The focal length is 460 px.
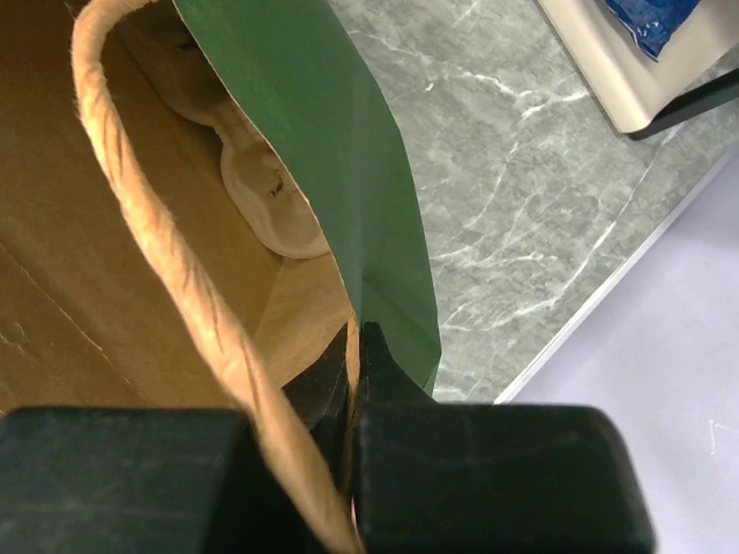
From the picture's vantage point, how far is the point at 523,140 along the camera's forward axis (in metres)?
0.388

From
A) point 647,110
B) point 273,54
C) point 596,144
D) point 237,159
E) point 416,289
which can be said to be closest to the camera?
point 273,54

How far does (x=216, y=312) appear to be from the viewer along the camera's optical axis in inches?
2.62

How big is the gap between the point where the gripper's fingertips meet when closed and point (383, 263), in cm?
2.8

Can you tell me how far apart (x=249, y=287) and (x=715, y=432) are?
1.204ft

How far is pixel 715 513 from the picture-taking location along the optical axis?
32.2 centimetres

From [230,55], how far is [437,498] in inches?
3.73

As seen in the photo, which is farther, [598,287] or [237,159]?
[598,287]

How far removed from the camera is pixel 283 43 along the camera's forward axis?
0.367ft

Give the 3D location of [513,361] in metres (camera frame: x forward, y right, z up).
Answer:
(0.464, 0.138, -0.089)

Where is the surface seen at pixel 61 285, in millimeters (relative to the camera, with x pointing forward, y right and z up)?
(190, -134, -5)

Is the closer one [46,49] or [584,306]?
[46,49]

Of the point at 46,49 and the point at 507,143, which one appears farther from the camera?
the point at 507,143

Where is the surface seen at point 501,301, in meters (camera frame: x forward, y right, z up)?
(0.437, 0.119, -0.026)

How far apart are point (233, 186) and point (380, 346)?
0.772 ft

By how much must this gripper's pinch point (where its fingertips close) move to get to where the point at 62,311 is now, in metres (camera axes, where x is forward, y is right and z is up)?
(0.036, -0.125, 0.003)

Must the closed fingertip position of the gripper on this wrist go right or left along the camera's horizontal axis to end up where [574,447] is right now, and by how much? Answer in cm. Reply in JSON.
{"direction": "right", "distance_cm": 1.9}

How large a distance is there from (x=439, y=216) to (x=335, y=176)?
280 millimetres

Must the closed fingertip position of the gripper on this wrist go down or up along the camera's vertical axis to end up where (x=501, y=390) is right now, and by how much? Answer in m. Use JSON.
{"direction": "down", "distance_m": 0.103}

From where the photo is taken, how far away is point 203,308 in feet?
0.216

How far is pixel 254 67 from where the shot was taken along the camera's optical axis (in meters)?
0.100

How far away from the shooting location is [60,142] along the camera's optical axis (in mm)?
205

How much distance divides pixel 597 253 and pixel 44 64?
1.444ft

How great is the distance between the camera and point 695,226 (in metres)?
0.457

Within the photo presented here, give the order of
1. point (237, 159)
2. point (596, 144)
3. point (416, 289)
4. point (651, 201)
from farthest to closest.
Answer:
point (651, 201) > point (596, 144) > point (237, 159) > point (416, 289)

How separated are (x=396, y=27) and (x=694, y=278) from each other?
357 millimetres

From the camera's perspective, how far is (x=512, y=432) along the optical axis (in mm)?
32
